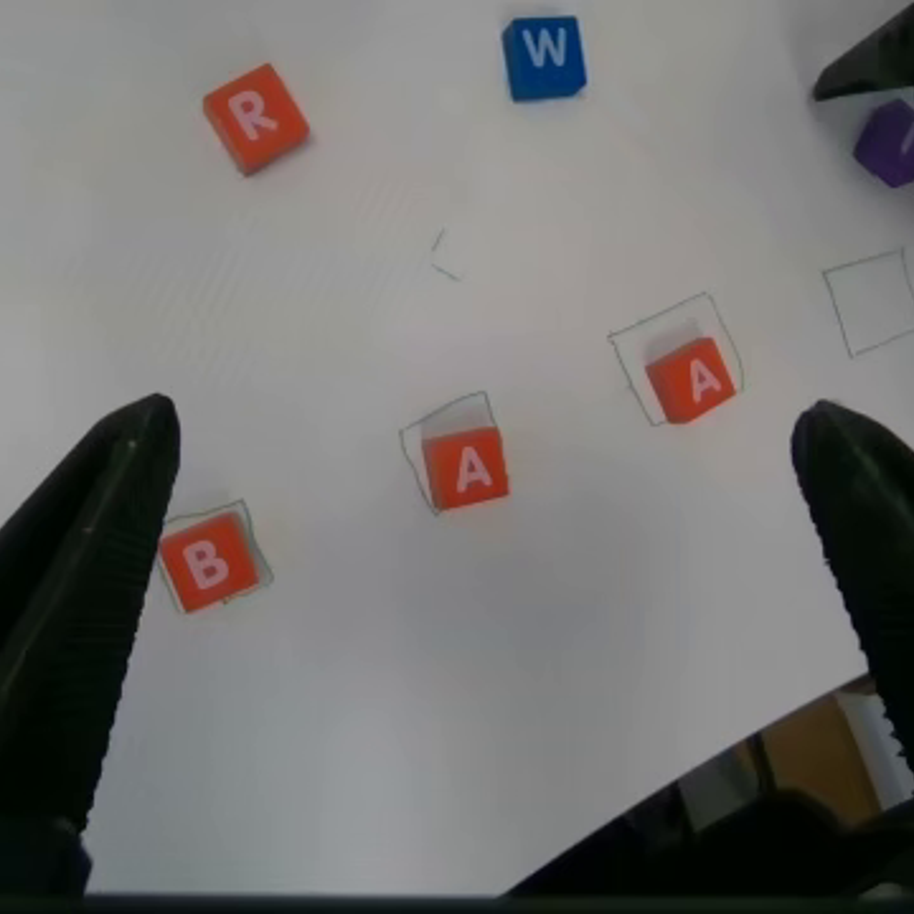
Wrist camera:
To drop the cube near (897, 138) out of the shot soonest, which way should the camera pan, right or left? left
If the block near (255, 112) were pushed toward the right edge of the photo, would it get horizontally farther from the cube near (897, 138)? no
